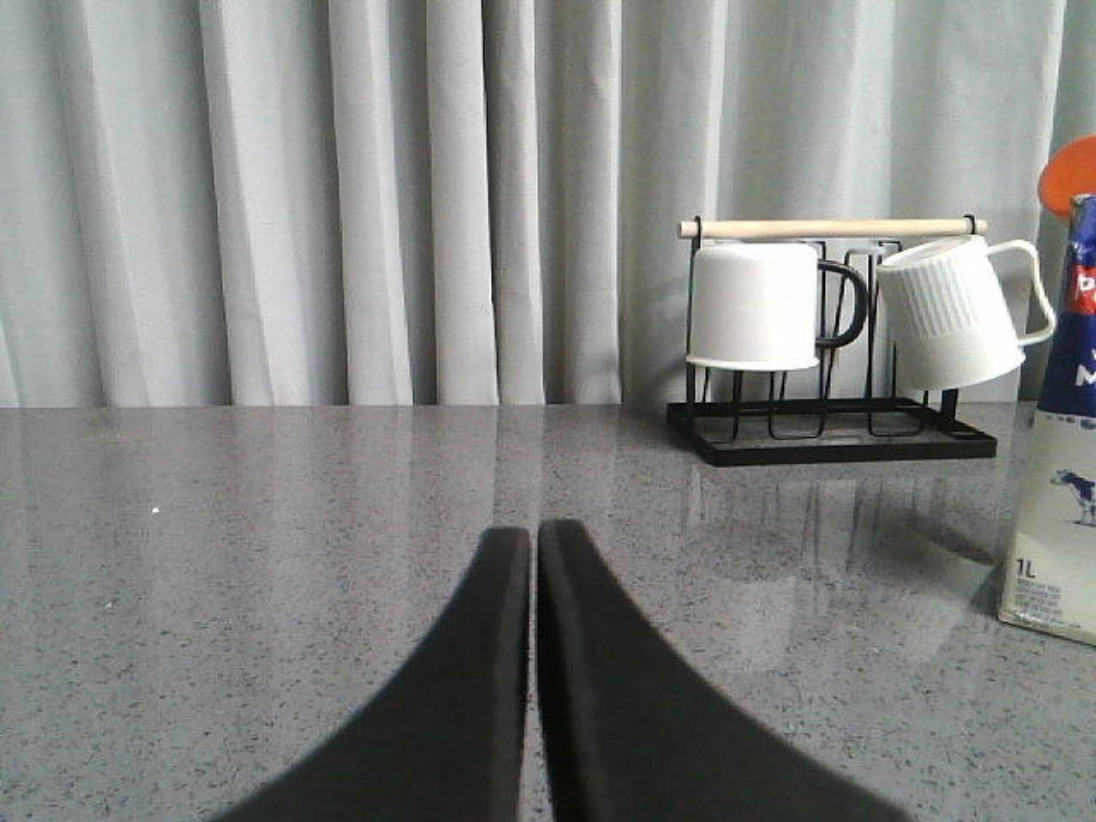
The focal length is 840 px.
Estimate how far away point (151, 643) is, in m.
0.389
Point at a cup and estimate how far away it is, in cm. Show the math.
Position in the image: (956, 341)
Opposite edges: (951, 238), (986, 380)
Span in the image = √((986 − 951)² + (380 − 238)²) = 146 px
Real span ≈ 10.6 cm
Depth = focal length × real span ÷ span in the image = 840 × 10.6 ÷ 146 = 61.0 cm
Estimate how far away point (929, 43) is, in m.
0.726
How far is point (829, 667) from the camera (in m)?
0.373
